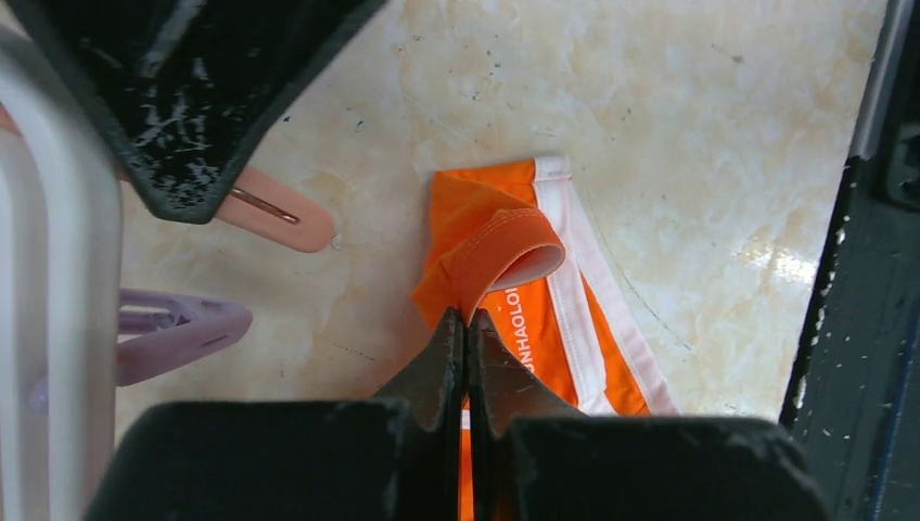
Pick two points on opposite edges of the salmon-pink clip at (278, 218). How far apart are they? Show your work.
Real span ~ 1.4 cm
Opposite edges: (267, 238), (294, 190)
Apparent span = sqrt((294 - 267)**2 + (238 - 190)**2) = 55 px
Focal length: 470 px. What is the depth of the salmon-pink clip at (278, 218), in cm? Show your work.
Depth = focal length * real span / apparent span = 470 * 1.4 / 55 = 12.0 cm
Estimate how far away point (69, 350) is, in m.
0.088
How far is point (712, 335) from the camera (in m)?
0.260
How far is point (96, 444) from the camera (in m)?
0.093
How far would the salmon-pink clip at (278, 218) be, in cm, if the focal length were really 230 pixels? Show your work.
Depth = focal length * real span / apparent span = 230 * 1.4 / 55 = 5.9 cm
